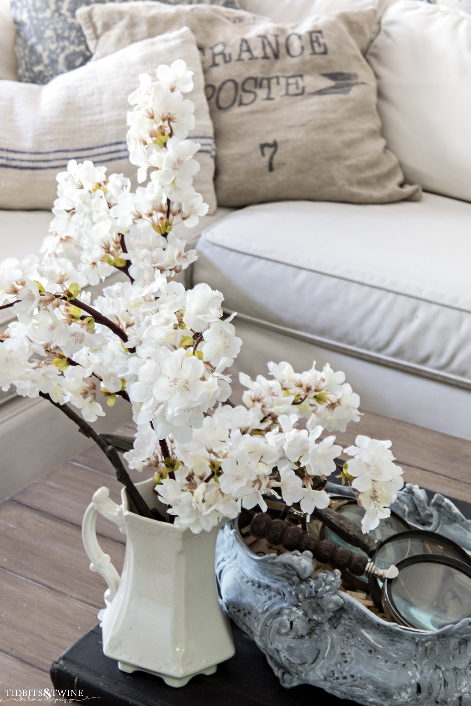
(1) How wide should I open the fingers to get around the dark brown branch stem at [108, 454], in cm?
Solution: 1.2 centimeters, roughly.
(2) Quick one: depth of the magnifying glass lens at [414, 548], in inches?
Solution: Around 47.1 inches.
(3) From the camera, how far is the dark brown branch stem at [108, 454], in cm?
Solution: Depth: 104.2 centimeters.
